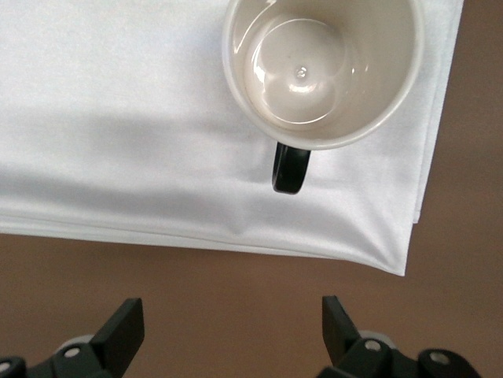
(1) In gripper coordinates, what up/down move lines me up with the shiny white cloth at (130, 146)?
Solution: up by 3.4 inches
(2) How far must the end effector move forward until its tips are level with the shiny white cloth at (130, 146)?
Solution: 3.3 inches
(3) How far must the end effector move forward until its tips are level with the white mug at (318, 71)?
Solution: 2.9 inches
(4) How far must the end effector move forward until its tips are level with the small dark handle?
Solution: 0.8 inches
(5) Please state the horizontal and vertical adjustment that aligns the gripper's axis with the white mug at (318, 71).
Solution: right by 2.3 inches, then up by 5.5 inches
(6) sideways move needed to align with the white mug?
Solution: right by 2.3 inches
